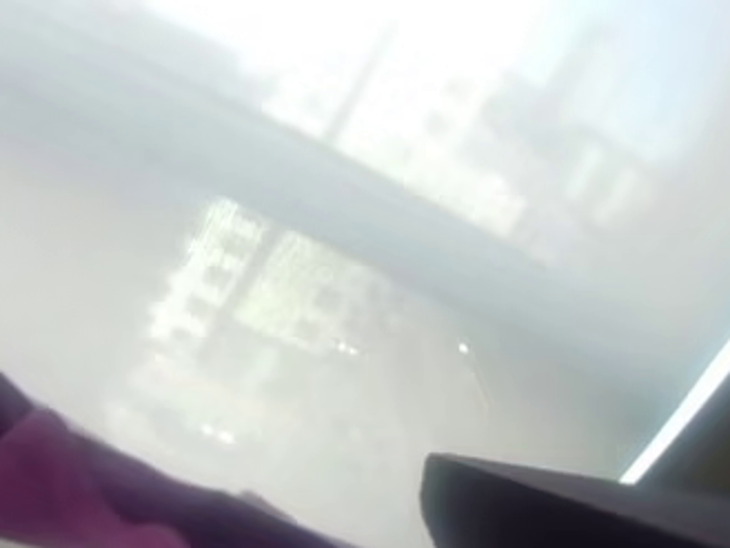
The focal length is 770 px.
Q: For the surface at <271, 100> and the surface at <451, 307>, which is farther from the camera?
A: the surface at <451, 307>
Q: For the surface at <7, 116> and the surface at <615, 358>, which is farther from the camera?
A: the surface at <615, 358>
Q: How far does the surface at <3, 158> lie from the point of view of this shot?
A: around 51.8 cm
Q: I'd like to know the distance between the surface at <7, 116> and the surface at <318, 87>.
A: around 23.1 cm
Q: Based on this photo, what's the distance between the surface at <615, 358> and the surface at <271, 100>?
A: around 37.1 cm
